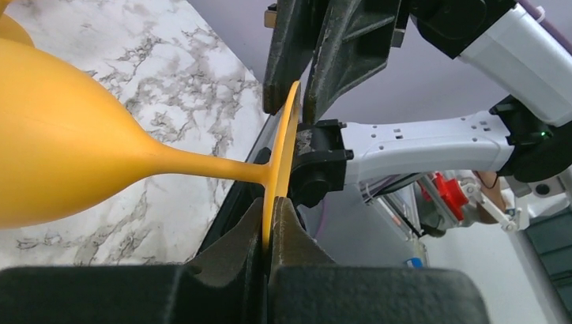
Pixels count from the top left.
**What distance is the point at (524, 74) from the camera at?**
I'd estimate 31.0cm.

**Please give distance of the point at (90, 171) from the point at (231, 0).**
Close to 58.3cm.

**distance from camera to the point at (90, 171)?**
12.3cm, roughly.

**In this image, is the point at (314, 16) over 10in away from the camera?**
no

